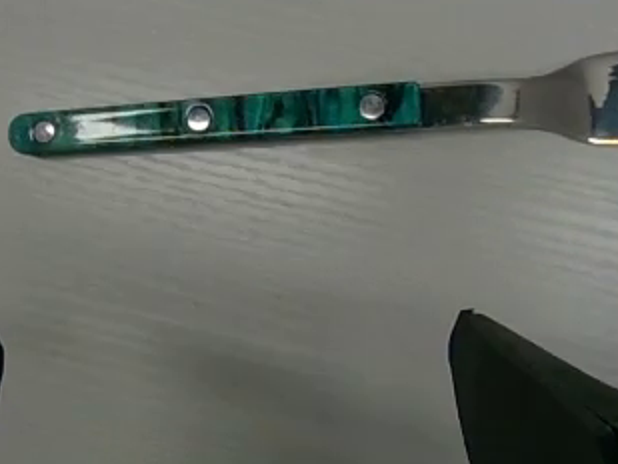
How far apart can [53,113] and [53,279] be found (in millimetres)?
47

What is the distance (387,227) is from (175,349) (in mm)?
66

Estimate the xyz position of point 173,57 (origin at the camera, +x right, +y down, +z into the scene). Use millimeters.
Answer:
(-38, -49, 218)

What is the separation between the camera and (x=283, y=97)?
204mm

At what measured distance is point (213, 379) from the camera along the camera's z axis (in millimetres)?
214

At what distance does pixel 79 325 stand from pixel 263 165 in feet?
0.23

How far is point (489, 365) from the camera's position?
0.429 feet

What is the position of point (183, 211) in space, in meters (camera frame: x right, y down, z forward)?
(-0.035, -0.006, 0.216)

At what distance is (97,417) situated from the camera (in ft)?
0.71

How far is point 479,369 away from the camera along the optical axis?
0.14m

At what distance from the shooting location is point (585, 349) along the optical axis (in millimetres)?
202

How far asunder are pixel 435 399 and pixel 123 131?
0.357 ft

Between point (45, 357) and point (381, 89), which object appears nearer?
point (381, 89)

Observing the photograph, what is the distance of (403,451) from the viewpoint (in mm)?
206

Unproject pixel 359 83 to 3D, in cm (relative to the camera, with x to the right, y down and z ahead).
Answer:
(1.3, -3.9, 21.1)

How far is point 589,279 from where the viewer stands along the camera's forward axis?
202 millimetres

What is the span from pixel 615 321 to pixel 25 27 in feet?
0.59

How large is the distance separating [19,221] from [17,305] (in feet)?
0.08

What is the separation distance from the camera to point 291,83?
21.3 centimetres
